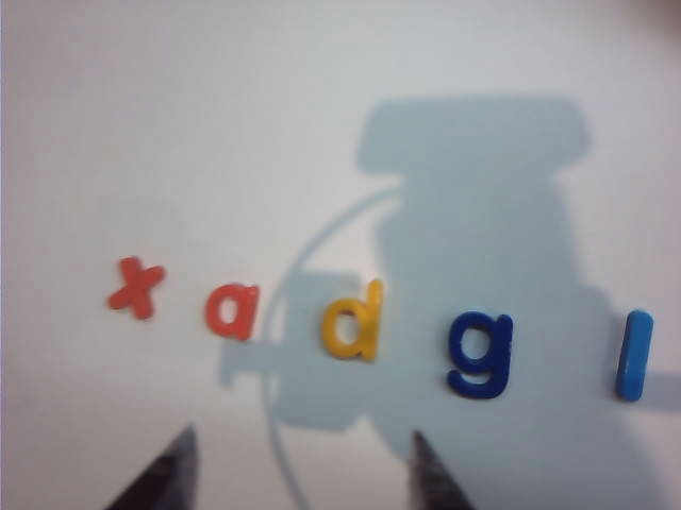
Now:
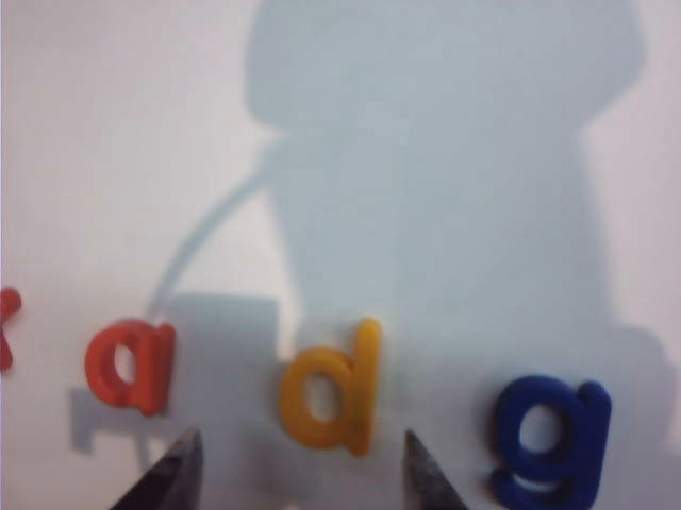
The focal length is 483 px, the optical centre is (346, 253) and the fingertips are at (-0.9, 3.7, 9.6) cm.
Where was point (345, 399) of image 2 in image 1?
[361, 327]
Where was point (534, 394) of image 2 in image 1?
[470, 320]
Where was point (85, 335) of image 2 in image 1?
[204, 293]
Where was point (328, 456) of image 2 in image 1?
[349, 365]
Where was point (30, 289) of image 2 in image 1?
[171, 266]
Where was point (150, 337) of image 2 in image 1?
[244, 293]
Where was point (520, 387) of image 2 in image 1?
[462, 317]
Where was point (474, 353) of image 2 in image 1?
[436, 300]
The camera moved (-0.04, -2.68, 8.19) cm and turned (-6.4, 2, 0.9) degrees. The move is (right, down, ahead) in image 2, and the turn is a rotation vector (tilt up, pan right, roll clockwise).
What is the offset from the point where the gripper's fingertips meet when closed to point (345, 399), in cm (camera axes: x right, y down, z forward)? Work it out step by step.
In image 1: (361, 327)
Lens distortion: small
Without the rotation = (361, 327) rotated by (6.4, -2, -0.9) degrees = (345, 272)
Parallax in y = 272 - 399 = -127 px
Pixels from centre = 272 - 253 = 19 px
Depth = (focal length * move down - pixels from centre * move ahead) / parallax = (483 * (-2.68) - 19 * 8.19) / (-127) = (-1294.44 - 155.61) / (-127) = -1450.05 / (-127) = 11.4 cm
Right of the camera = (x - centre x) * depth / focal length = (345 - 346) * 11.4 / 483 = 0.0 cm
Down from the camera = (y - centre y) * depth / focal length = (399 - 253) * 11.4 / 483 = 3.4 cm
Offset = (right, down, depth) - fingertips = (0.0, 3.4, 11.4) - (-0.9, 3.7, 9.6) = (0.9, -0.3, 1.8) cm
If I closed now, would that point be between the fingertips? no
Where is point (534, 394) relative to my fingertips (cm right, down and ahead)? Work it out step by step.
In image 1: (470, 320)
Lens distortion: small
Without the rotation = (470, 320) rotated by (6.4, -2, -0.9) degrees = (452, 264)
Parallax in y = 264 - 394 = -130 px
Pixels from centre = 264 - 253 = 11 px
Depth = (focal length * move down - pixels from centre * move ahead) / parallax = (483 * (-2.68) - 11 * 8.19) / (-130) = (-1294.44 - 90.09) / (-130) = -1384.53 / (-130) = 10.7 cm
Right of the camera = (x - centre x) * depth / focal length = (534 - 346) * 10.7 / 483 = 4.2 cm
Down from the camera = (y - centre y) * depth / focal length = (394 - 253) * 10.7 / 483 = 3.1 cm
Offset = (right, down, depth) - fingertips = (4.2, 3.1, 10.7) - (-0.9, 3.7, 9.6) = (5.1, -0.6, 1.1) cm
If I closed now, would that point be between the fingertips? maybe
